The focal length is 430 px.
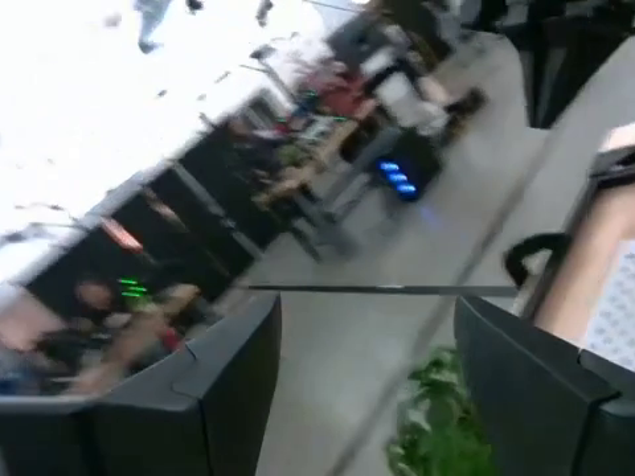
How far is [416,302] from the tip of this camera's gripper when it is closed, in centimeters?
242.3

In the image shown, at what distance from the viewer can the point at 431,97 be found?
13.524 ft

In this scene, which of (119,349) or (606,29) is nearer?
(606,29)

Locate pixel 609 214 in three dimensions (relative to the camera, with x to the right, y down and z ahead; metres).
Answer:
(0.435, -0.035, 0.614)

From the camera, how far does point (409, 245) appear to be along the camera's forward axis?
306.5 cm

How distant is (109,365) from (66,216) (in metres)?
1.602

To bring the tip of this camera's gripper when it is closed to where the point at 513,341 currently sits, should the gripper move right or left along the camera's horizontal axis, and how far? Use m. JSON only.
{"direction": "right", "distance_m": 0.021}

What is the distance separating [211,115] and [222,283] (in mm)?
1531

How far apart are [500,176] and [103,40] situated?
10.933 ft

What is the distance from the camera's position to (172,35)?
376.8cm

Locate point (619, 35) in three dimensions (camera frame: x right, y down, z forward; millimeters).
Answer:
(197, -133, 269)

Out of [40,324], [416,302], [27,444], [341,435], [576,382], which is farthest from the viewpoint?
[40,324]

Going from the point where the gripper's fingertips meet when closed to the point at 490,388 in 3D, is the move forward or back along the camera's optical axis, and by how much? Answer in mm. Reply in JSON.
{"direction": "back", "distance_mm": 23}

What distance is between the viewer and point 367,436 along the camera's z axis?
1877 millimetres

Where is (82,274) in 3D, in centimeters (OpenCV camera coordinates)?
(-195.0, 30.3, 362.4)

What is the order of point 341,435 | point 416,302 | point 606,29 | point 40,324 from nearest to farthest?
point 606,29 → point 341,435 → point 416,302 → point 40,324

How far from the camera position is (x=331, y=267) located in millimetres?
3699

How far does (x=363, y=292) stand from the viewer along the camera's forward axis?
297.6 cm

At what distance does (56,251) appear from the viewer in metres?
3.554

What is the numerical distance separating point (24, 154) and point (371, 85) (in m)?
2.959

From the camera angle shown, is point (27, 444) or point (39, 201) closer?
point (27, 444)

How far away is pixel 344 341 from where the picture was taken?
263.6cm

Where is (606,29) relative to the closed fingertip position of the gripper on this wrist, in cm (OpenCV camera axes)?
(16.9, -15.3, 15.4)

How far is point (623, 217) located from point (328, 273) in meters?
3.091

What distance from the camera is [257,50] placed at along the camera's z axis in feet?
13.026

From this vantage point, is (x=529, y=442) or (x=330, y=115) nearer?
(x=529, y=442)

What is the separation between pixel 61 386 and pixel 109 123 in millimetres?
2091
